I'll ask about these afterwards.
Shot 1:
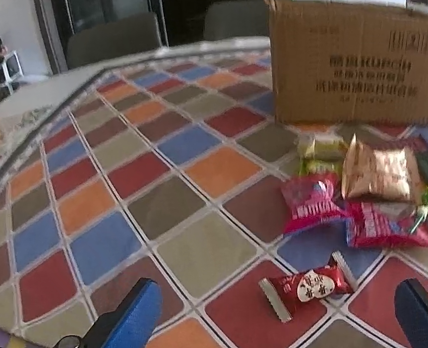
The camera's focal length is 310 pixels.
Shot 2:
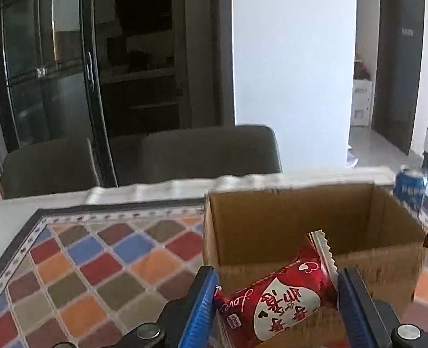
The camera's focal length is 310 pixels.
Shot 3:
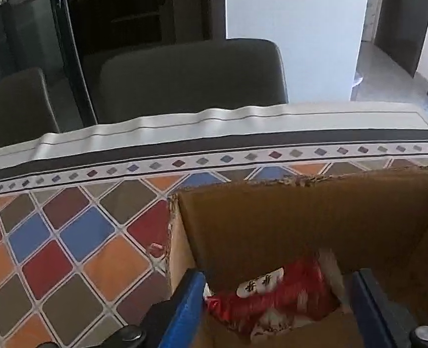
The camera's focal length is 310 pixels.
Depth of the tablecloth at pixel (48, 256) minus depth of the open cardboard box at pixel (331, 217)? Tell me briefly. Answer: Around 14.0cm, I think.
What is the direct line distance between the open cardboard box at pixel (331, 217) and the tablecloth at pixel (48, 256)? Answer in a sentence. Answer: I get 34.8cm.
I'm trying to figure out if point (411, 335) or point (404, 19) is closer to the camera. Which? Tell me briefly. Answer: Point (411, 335).
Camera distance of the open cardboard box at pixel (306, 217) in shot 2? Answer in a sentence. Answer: The open cardboard box at pixel (306, 217) in shot 2 sits about 38.7cm away.
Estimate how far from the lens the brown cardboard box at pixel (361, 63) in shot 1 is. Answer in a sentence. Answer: The camera is 30.6cm from the brown cardboard box at pixel (361, 63) in shot 1.
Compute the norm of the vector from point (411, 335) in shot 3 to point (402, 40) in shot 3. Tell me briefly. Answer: 331.2cm or so.
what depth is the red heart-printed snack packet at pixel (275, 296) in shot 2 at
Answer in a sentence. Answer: It's 9.8cm away.
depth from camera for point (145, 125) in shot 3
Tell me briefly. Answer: Estimated at 54.1cm.
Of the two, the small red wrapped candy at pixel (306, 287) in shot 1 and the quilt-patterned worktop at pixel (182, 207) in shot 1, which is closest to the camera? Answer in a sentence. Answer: The small red wrapped candy is the nearer one.
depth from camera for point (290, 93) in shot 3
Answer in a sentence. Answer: I'd estimate 135.0cm.
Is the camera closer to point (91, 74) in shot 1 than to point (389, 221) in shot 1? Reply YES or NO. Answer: NO
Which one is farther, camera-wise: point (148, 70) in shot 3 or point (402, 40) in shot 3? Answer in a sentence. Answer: Point (402, 40) in shot 3 sits farther back.
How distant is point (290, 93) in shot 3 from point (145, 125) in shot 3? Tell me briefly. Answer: Straight line: 97.8cm.
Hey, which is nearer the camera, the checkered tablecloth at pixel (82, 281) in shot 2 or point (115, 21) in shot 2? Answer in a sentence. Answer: It looks like the checkered tablecloth at pixel (82, 281) in shot 2 is nearer.
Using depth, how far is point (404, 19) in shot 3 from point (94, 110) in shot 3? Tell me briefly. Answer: Approximately 287.9cm.
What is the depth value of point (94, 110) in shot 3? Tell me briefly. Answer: 153.2cm from the camera.
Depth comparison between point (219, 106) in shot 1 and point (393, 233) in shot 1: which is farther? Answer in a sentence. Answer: The more distant is point (219, 106) in shot 1.
